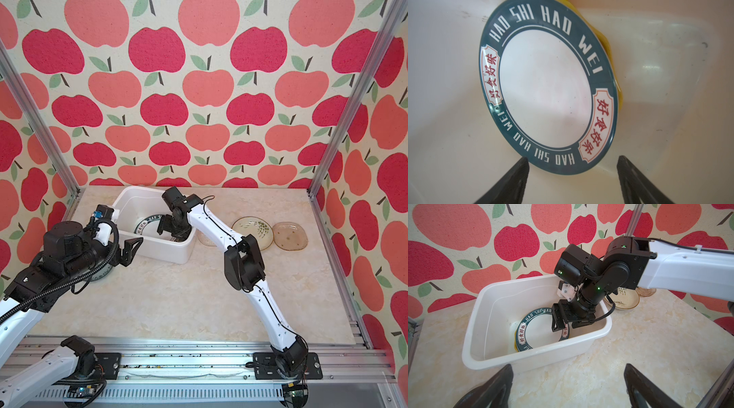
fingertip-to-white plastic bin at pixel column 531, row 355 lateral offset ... 7 centimeters left
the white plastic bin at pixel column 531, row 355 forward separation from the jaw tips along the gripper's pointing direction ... 10 centimeters
